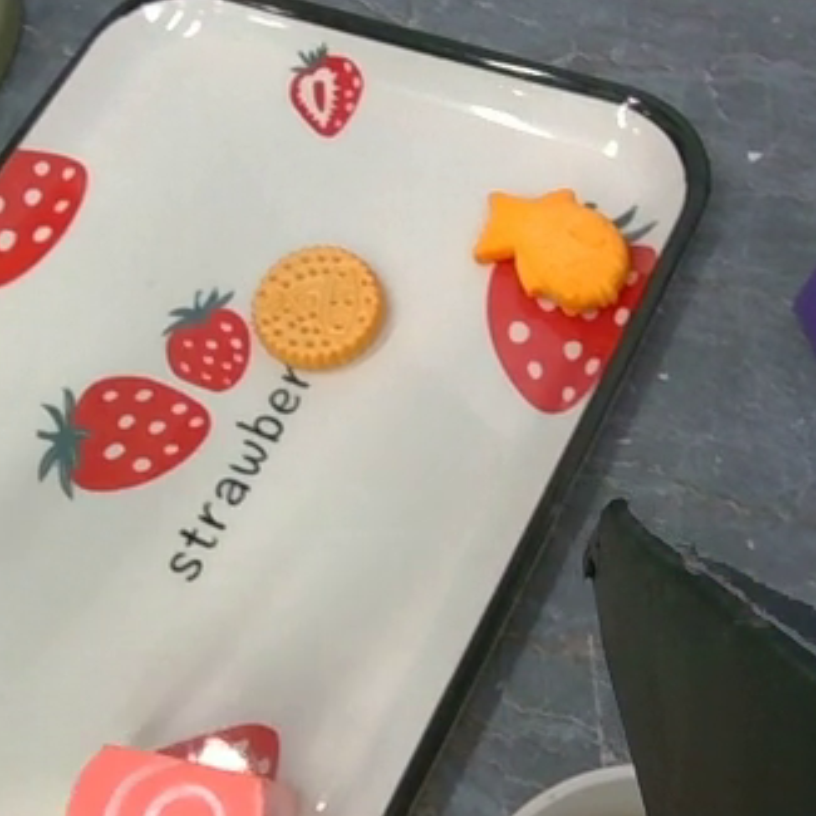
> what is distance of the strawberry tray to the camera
~14 in
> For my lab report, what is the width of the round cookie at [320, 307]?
~2 in
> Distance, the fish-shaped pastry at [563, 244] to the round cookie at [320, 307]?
~3 in
